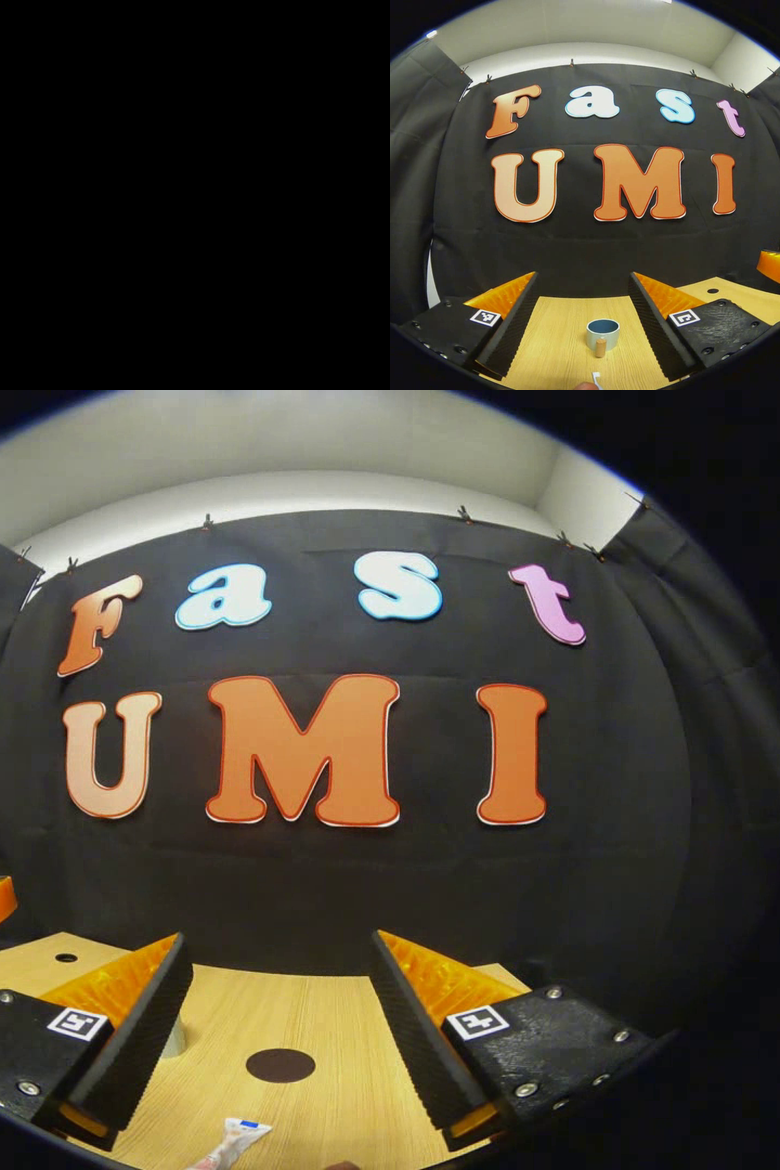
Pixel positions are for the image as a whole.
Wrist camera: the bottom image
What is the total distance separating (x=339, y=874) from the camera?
61.1cm

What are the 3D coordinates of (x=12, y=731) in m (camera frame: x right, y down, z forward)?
(-0.879, -0.153, 0.441)

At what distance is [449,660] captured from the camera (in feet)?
2.09

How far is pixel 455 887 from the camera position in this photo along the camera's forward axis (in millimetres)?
644

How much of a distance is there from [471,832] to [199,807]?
0.52 metres

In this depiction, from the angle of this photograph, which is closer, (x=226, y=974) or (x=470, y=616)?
(x=226, y=974)

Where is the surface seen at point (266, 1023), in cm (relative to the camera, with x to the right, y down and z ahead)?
(-15.2, 43.6, 38.8)

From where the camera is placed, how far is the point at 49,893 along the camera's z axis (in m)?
0.47

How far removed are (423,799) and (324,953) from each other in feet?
1.29

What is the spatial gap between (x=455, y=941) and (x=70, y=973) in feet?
2.59

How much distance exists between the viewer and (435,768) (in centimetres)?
63.3

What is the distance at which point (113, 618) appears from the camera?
0.56 meters

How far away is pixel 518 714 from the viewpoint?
64.5 cm

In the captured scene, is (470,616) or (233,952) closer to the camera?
(233,952)

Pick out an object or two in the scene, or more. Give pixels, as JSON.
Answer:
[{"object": "cup", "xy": [174, 1040]}, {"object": "dark round coaster", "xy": [280, 1064]}, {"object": "toothpaste tube", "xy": [233, 1141]}]

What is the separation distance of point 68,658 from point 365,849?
2.965 feet

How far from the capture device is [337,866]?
24.03 inches
